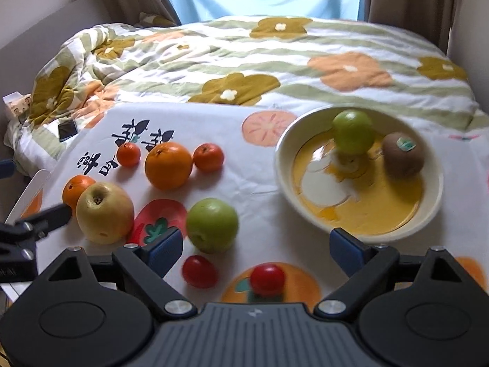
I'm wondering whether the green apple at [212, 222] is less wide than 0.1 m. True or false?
true
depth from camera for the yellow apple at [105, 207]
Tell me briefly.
Close to 0.247 m.
